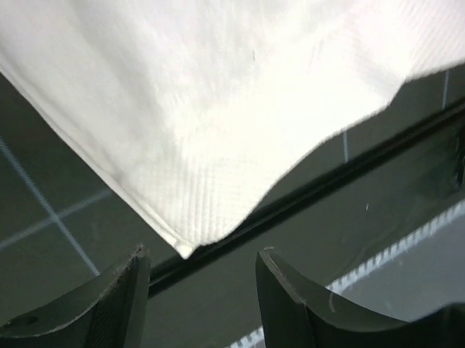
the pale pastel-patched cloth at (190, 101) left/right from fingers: left: 7 mm
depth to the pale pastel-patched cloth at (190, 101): 200 mm
